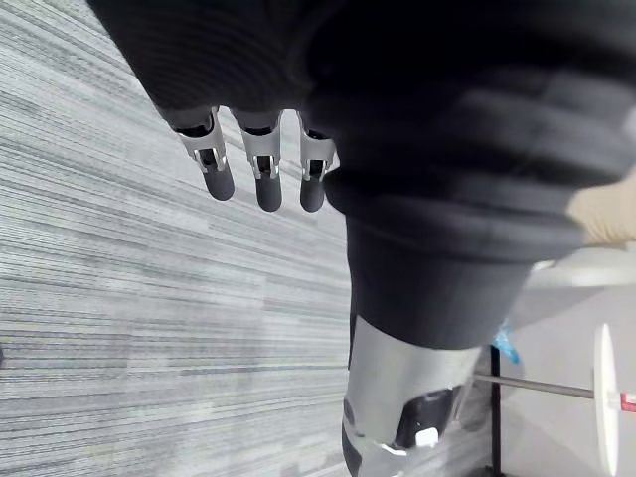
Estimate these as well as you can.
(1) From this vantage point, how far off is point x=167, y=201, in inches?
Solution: Along the camera's viewing axis, point x=167, y=201 is 21.9 inches out.
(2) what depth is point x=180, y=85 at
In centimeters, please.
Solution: The range from the camera to point x=180, y=85 is 8.0 centimeters.
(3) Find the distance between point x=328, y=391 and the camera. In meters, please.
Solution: Point x=328, y=391 is at a depth of 0.818 meters.
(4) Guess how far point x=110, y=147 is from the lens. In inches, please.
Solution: Point x=110, y=147 has a depth from the camera of 19.7 inches.
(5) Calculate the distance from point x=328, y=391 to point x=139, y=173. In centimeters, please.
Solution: A string stretched from point x=328, y=391 to point x=139, y=173 would measure 68.5 centimeters.
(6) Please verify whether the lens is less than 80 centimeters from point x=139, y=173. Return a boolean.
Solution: True
